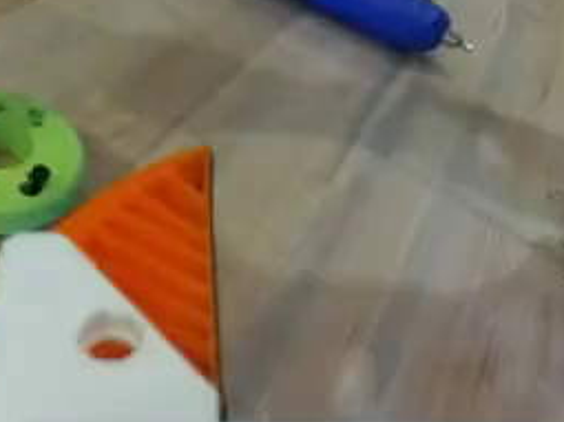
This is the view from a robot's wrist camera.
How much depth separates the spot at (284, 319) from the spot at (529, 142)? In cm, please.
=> approx. 20 centimeters
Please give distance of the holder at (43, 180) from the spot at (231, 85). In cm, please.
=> approx. 18 centimeters
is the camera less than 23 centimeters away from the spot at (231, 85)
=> no
